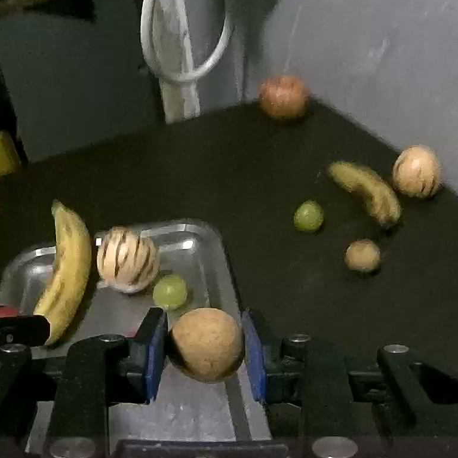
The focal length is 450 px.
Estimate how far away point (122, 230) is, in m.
0.363
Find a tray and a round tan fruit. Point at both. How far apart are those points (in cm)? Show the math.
Tray: at (214, 254), depth ≈ 38.6 cm
Round tan fruit: at (207, 352), depth ≈ 13.0 cm
Offset across the image ≈ 1.0 cm
Depth offset = 38.6 − 13.0 = 25.6 cm
Distance = √(offset across the image² + depth offset²) = √(1.0² + 25.6²) = 25.6 cm
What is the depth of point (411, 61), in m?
0.437
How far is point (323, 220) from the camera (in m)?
0.427
